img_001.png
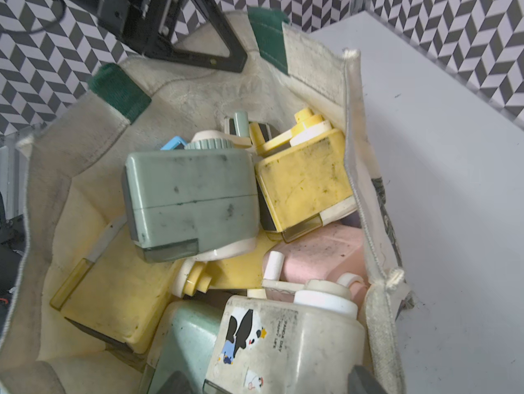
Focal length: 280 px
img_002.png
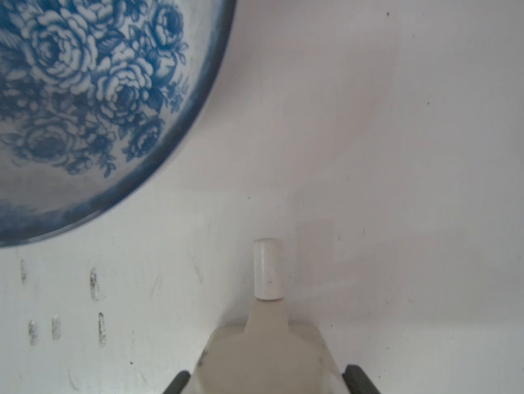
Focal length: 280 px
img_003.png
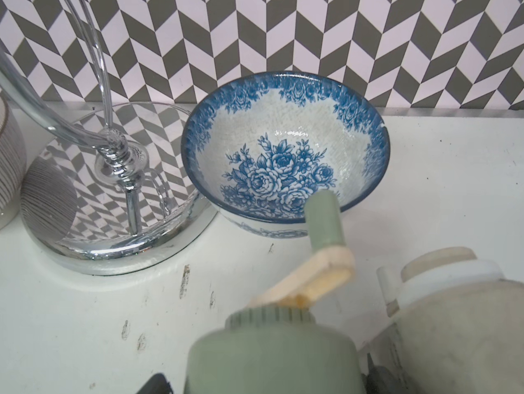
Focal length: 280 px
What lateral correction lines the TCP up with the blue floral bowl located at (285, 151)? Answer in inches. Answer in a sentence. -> The side-to-side move that centers the gripper on the blue floral bowl located at (285, 151) is 1.2 inches to the right.
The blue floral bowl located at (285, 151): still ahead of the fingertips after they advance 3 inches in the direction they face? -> yes
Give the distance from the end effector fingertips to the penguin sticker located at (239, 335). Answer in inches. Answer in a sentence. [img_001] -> The Euclidean distance from the gripper fingertips to the penguin sticker located at (239, 335) is 2.2 inches.
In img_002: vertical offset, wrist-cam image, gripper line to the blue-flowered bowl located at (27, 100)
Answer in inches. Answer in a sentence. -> The gripper's vertical error to the blue-flowered bowl located at (27, 100), expressed in its own frame, is 3.2 inches up.
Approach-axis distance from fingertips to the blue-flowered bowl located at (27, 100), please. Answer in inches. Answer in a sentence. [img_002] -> Depth-wise, along the approach, the blue-flowered bowl located at (27, 100) lies in front of the fingers by 1.8 inches.
